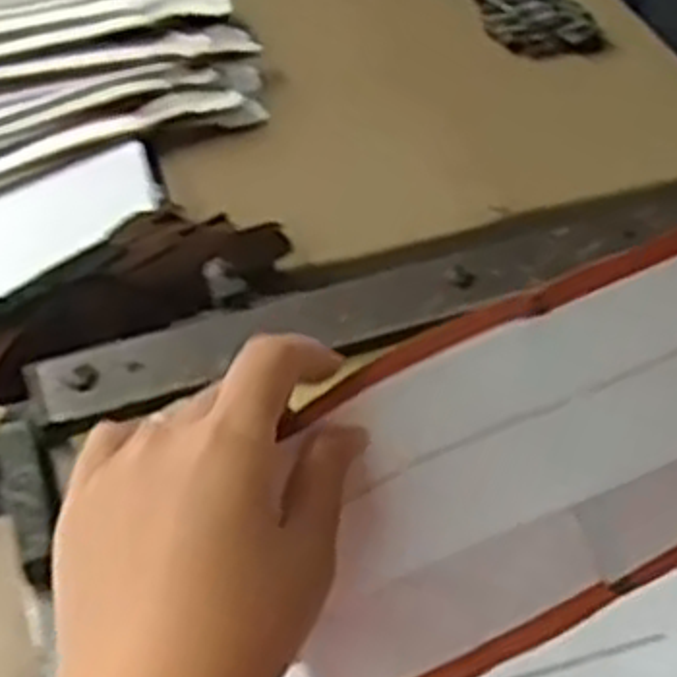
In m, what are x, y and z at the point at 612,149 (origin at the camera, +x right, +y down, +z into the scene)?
(0.203, -0.140, 0.904)

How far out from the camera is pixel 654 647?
44.6 centimetres

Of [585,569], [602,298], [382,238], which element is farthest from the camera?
[382,238]

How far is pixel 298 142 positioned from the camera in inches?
39.65

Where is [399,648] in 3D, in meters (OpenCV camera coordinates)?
(0.021, 0.104, 0.415)

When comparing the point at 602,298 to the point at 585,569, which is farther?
the point at 585,569

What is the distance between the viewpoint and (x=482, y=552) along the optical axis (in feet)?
1.348

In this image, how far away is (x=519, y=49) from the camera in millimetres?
1057

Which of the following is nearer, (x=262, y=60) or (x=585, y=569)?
(x=585, y=569)

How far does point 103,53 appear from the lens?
106.5cm

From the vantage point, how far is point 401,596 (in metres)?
0.410

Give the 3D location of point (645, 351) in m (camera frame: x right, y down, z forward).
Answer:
(0.099, 0.004, 0.391)

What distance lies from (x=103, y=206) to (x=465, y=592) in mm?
571

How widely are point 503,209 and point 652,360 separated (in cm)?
51.3

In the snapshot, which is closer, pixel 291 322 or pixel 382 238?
pixel 291 322

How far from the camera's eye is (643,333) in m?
0.388

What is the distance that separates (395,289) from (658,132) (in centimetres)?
40.7

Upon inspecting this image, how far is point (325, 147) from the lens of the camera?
3.279 feet

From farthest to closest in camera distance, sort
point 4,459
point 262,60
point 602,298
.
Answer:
1. point 262,60
2. point 4,459
3. point 602,298

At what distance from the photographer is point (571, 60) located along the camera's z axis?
3.361 ft

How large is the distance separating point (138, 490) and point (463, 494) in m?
0.126

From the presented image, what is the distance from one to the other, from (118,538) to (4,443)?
245 mm

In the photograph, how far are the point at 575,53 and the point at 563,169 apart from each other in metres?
0.173
